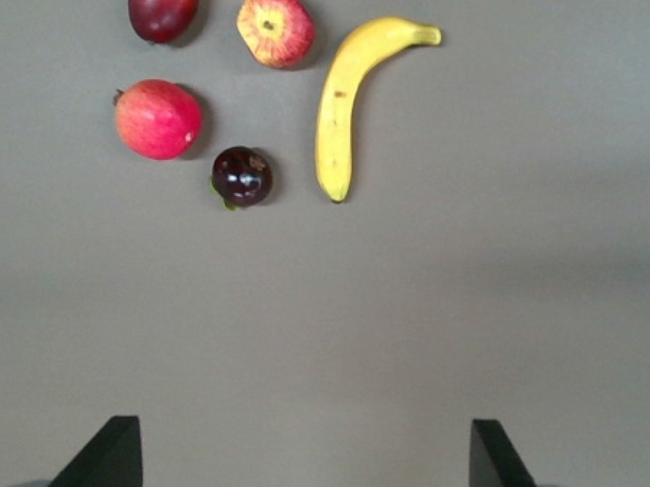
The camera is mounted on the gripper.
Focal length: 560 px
<question>Which side of the fingers is the apple at column 275, row 29 on, and how far over? Give it in metres.</question>
<answer>0.048 m left.</answer>
<question>Which side of the fingers is the banana on, and how far over? Give it in metres.</question>
<answer>0.046 m right.</answer>
<question>How far forward of the tool tip is the banana, along the tool axis? Give it in metres.</question>
<answer>Looks like 0.376 m.</answer>
